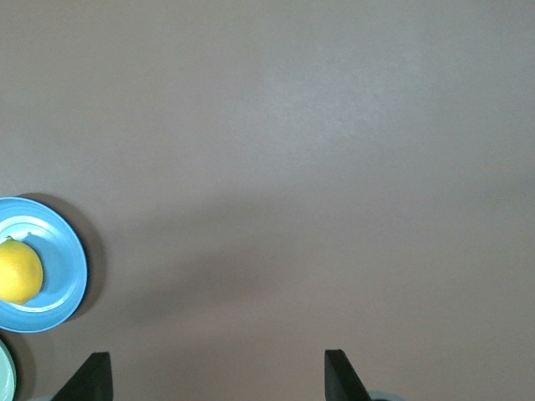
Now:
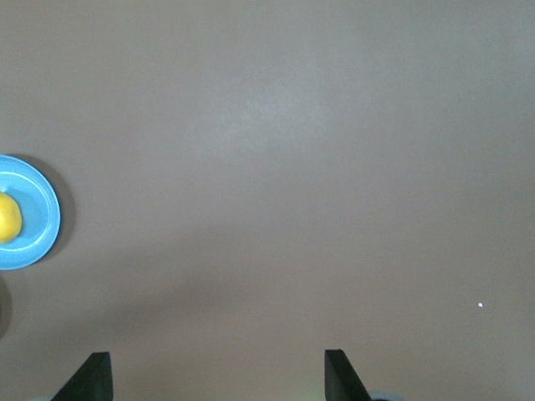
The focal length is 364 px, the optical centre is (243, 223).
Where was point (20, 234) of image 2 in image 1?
[42, 291]
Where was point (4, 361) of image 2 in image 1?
out of view
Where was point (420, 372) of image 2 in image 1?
out of view
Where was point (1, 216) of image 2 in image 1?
[15, 275]
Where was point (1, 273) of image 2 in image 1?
[25, 336]
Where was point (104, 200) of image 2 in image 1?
[139, 244]
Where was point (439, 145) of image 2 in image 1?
out of view
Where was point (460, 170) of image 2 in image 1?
out of view
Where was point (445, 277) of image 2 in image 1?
out of view
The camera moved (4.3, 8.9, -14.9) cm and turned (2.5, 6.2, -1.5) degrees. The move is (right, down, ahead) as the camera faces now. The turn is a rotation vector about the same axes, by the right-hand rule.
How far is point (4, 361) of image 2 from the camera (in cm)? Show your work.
In image 1: out of view, so can't triangulate
Depth by eye: about 68.1 cm
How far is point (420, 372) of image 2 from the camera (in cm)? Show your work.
In image 1: out of view, so can't triangulate
Depth by eye: about 73.0 cm
